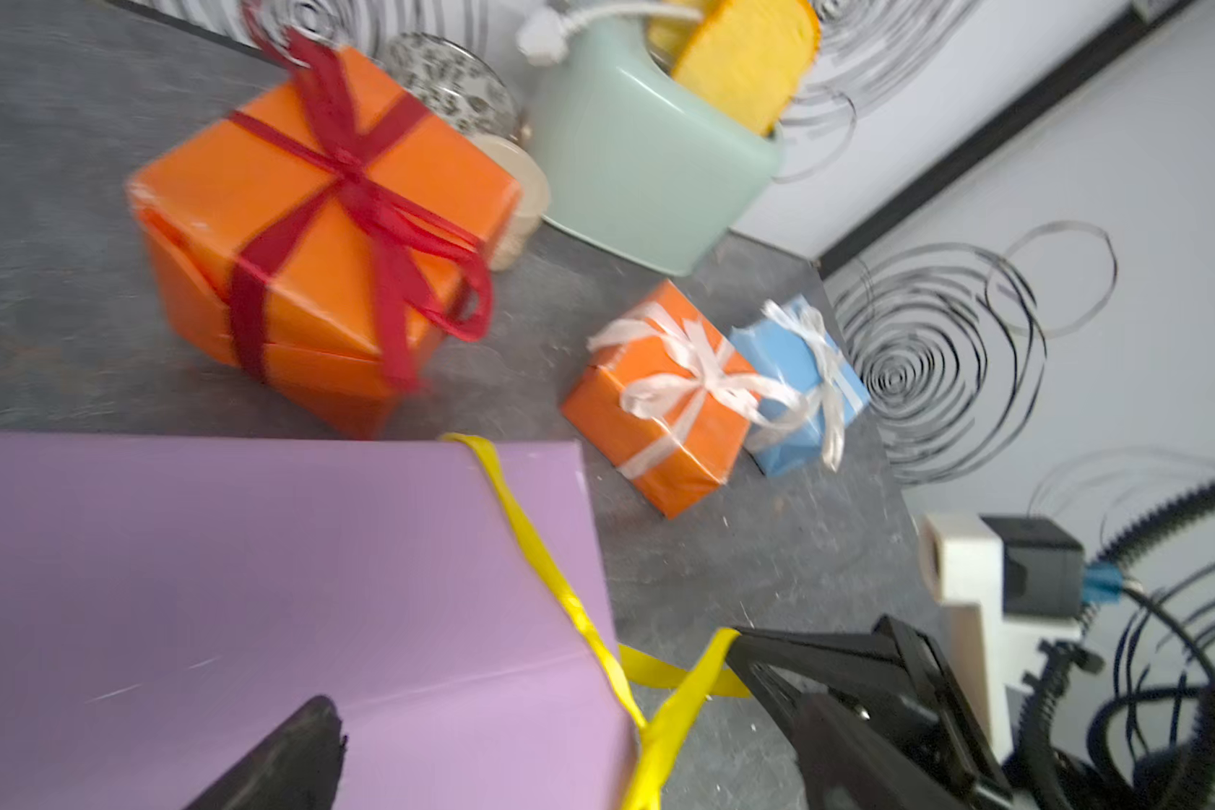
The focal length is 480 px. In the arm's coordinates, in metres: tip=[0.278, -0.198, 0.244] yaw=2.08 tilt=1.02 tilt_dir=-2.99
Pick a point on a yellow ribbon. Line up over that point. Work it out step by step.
Yellow ribbon: at (707, 678)
Where the gripper would land: (424, 703)
Gap right in the image ≈ 0.135 m
Gap up in the image ≈ 0.008 m
Image right, in the arm's axes = (cos(yaw), sin(yaw)) = (cos(2.08), sin(2.08)) = (-0.487, 0.873)
Image up, in the arm's axes = (-sin(yaw), cos(yaw)) = (-0.873, -0.487)
Move = gap right × image right + gap up × image up = 0.135 × (-0.487, 0.873) + 0.008 × (-0.873, -0.487) = (-0.073, 0.114) m
Target = tip + move = (0.278, -0.198) + (-0.073, 0.114) = (0.205, -0.084) m
Distance to move = √((-0.073)² + 0.114²) = 0.135 m
Already lined up (within 0.02 m)? 0.135 ≥ 0.02, so no
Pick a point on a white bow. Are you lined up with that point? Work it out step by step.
White bow: at (649, 399)
Where the gripper would land: (424, 703)
Gap right in the image ≈ 0.157 m
Gap up in the image ≈ 0.187 m
Image right, in the arm's axes = (cos(yaw), sin(yaw)) = (cos(2.08), sin(2.08)) = (-0.487, 0.873)
Image up, in the arm's axes = (-sin(yaw), cos(yaw)) = (-0.873, -0.487)
Move = gap right × image right + gap up × image up = 0.157 × (-0.487, 0.873) + 0.187 × (-0.873, -0.487) = (-0.240, 0.046) m
Target = tip + move = (0.278, -0.198) + (-0.240, 0.046) = (0.038, -0.152) m
Distance to move = √((-0.240)² + 0.046²) = 0.244 m
Lined up (within 0.02 m)? 0.244 ≥ 0.02, so no
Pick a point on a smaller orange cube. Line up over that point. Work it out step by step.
Smaller orange cube: at (673, 480)
Where the gripper would land: (424, 703)
Gap right in the image ≈ 0.205 m
Gap up in the image ≈ 0.148 m
Image right, in the arm's axes = (cos(yaw), sin(yaw)) = (cos(2.08), sin(2.08)) = (-0.487, 0.873)
Image up, in the arm's axes = (-sin(yaw), cos(yaw)) = (-0.873, -0.487)
Move = gap right × image right + gap up × image up = 0.205 × (-0.487, 0.873) + 0.148 × (-0.873, -0.487) = (-0.229, 0.107) m
Target = tip + move = (0.278, -0.198) + (-0.229, 0.107) = (0.049, -0.091) m
Distance to move = √((-0.229)² + 0.107²) = 0.253 m
Already lined up (within 0.02 m)? 0.253 ≥ 0.02, so no
